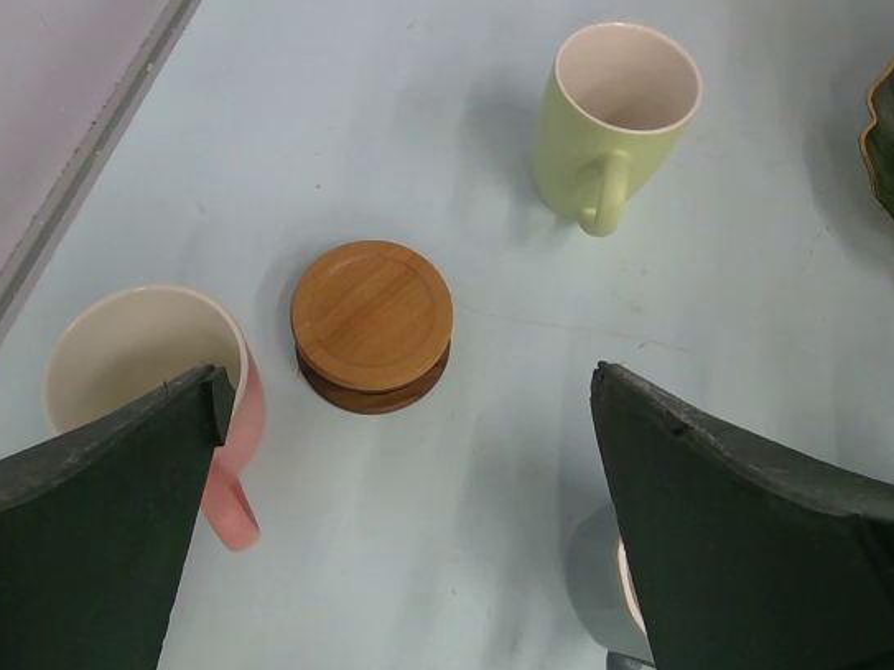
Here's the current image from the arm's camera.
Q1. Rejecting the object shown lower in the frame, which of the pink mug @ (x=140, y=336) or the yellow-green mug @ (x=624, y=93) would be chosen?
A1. the yellow-green mug

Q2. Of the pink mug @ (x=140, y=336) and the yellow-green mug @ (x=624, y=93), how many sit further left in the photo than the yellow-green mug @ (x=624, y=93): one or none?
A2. one

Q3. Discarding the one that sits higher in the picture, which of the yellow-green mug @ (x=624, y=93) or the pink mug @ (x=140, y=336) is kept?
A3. the pink mug

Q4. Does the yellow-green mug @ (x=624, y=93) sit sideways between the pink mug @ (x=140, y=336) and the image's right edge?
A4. yes

